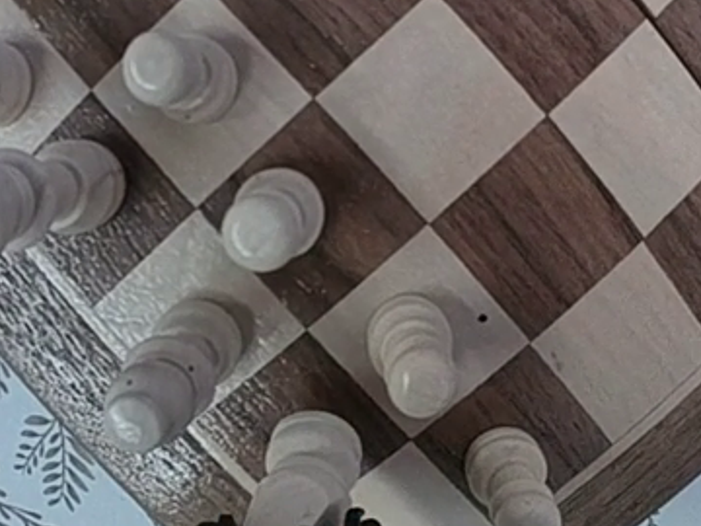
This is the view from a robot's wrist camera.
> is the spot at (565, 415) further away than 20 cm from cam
No.
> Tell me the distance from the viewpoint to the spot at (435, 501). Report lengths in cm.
13.1 cm.
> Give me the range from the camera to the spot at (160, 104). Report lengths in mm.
92 mm.
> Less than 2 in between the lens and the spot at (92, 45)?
No.
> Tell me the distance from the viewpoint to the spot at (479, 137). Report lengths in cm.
11.6 cm.
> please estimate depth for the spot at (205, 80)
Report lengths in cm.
10.3 cm.
